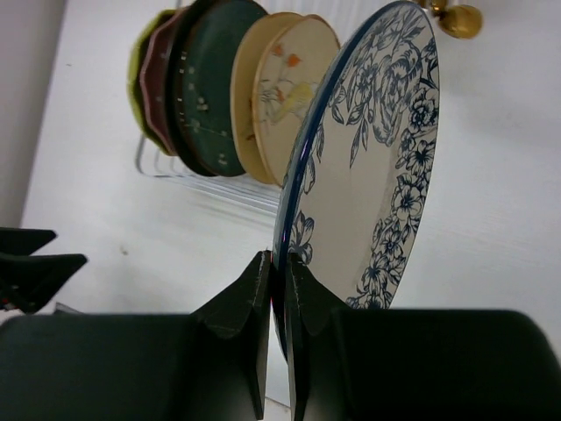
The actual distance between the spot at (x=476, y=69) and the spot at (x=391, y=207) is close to 33.8 cm.
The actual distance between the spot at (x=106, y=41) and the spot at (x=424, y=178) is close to 68.0 cm.
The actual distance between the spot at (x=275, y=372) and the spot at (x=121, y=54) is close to 63.3 cm.
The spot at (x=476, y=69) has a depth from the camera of 45.0 cm.
